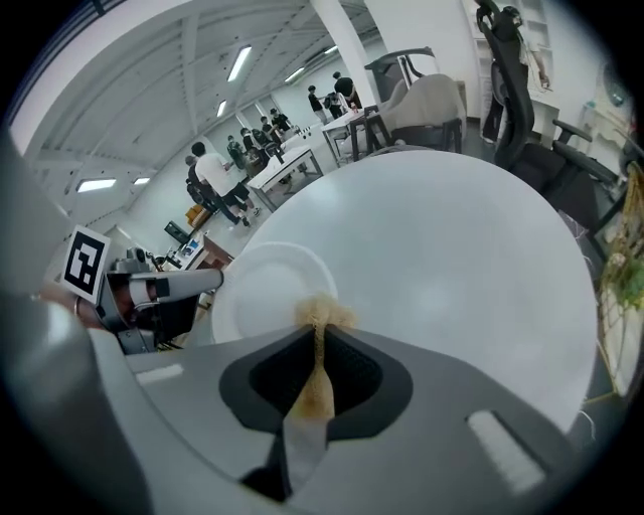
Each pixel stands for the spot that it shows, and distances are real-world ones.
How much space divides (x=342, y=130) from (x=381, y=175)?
6.525 ft

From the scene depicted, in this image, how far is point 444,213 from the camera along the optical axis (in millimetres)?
146

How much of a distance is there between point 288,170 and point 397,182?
1.47 metres

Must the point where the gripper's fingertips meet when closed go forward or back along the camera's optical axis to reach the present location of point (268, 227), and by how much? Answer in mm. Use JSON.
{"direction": "forward", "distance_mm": 199}

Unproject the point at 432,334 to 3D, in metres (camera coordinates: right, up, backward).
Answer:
(0.091, -0.068, -0.101)

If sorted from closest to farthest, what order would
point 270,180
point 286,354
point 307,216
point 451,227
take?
point 286,354
point 451,227
point 307,216
point 270,180

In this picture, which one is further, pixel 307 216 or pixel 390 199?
pixel 307 216

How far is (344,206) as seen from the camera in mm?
232

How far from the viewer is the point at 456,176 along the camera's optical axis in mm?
160

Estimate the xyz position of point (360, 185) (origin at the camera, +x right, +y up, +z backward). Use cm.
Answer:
(6.6, 11.4, -24.2)

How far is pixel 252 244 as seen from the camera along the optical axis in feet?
0.98

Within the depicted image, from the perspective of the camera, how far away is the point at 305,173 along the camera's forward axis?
1824 mm

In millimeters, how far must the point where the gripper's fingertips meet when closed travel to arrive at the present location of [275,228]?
227

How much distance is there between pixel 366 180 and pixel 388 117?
0.83 metres

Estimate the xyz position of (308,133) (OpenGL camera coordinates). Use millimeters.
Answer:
(-385, 3390, -3654)

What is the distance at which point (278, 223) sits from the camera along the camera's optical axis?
0.971 ft

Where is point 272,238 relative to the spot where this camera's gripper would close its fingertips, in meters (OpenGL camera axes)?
(-0.087, 0.079, -0.172)

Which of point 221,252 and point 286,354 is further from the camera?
point 221,252

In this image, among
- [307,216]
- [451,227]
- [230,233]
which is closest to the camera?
[451,227]

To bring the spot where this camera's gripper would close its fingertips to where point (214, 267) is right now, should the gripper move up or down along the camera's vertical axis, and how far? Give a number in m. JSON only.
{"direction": "down", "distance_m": 0.110}

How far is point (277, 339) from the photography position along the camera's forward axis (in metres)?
0.08

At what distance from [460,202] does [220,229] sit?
4.18 m

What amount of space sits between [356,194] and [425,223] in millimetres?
119

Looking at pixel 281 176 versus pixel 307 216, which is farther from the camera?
pixel 281 176

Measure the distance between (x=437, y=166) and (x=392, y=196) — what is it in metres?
0.10

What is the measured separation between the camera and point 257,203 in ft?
10.71

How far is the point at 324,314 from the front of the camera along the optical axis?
4.31 inches
